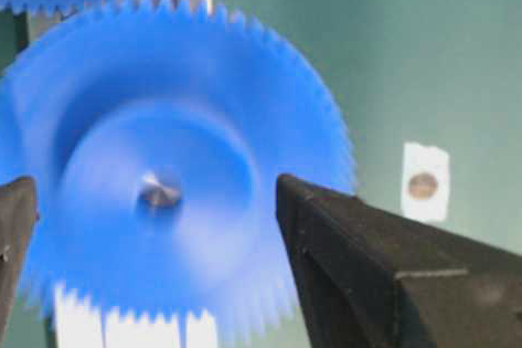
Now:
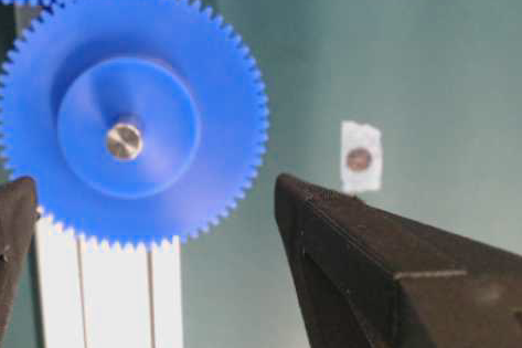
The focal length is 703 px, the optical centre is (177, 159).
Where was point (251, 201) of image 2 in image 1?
hidden
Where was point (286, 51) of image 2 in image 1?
[341, 62]
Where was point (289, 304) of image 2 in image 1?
hidden
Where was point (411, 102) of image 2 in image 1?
[485, 120]
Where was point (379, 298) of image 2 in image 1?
on the gripper
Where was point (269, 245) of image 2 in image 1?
hidden
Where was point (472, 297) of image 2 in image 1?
on the gripper
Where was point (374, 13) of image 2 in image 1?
[446, 18]
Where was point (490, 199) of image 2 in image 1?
out of view
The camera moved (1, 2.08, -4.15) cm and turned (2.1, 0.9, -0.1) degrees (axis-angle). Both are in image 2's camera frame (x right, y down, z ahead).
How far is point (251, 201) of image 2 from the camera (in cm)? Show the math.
In image 1: hidden, so can't triangulate
Estimated depth ≈ 32.4 cm
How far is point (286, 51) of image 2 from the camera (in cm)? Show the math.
In image 1: (341, 62)
Lens distortion: small
Without the rotation = (341, 62) rotated by (-2.1, -0.9, 0.1) degrees = (329, 89)
Shift in x = 329 − 286 = 43 px
Pixels from centre = 329 − 177 = 152 px
Depth = (focal length × move right − pixels from centre × move ahead) / shift = (703 × 1 − 152 × (-4.15)) / 43 = (703 − (-630.8)) / 43 = 1333.8 / 43 = 31.0 cm
